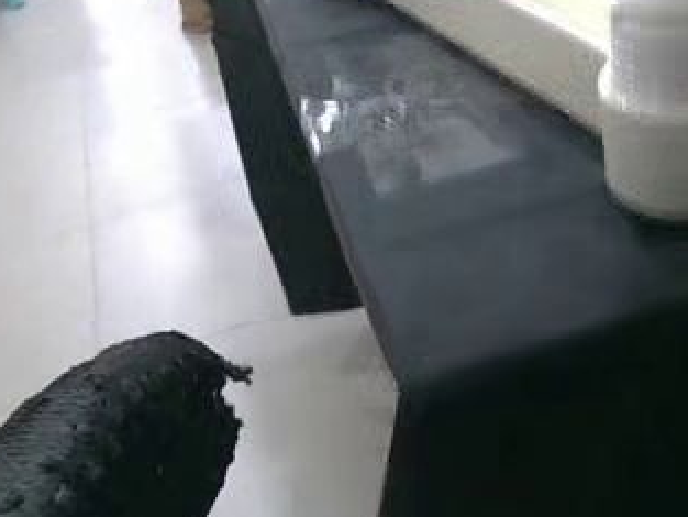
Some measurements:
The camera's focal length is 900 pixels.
**checking depth order, pixel x=669, y=12 or pixel x=102, y=491 nearer the camera? Tell me briefly.**
Pixel x=102, y=491, I think.

**how far away is pixel x=53, y=474 from pixel x=62, y=388
Tell me briefly.**
Roughly 1.4 cm in a straight line.

**is pixel x=506, y=346 more distant from the lens than pixel x=449, y=80**
No

